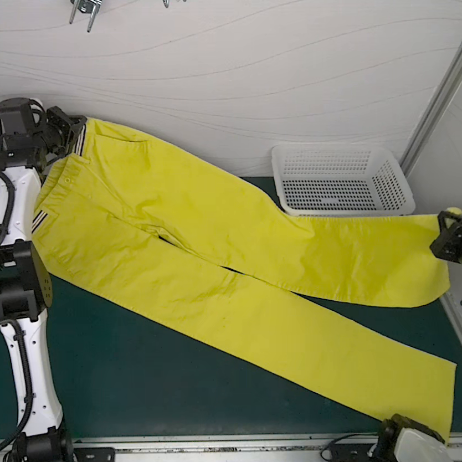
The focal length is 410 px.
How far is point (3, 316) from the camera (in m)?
0.630
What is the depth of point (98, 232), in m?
1.097
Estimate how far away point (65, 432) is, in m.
0.682
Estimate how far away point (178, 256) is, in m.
1.052
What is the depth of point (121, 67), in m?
0.991
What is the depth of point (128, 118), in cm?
111.3
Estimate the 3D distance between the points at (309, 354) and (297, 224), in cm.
32.5
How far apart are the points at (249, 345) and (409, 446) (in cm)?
35.4
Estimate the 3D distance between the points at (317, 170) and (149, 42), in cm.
61.4
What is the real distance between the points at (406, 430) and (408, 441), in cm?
2.0
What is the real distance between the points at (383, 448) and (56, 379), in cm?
57.3
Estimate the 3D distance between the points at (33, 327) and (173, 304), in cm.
39.1
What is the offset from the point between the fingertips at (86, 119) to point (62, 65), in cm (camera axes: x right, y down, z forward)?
-6.6, -13.9, 2.9
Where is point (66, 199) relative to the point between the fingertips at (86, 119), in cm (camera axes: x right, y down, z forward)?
-7.5, 18.6, 9.0
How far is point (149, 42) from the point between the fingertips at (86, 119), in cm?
23.0
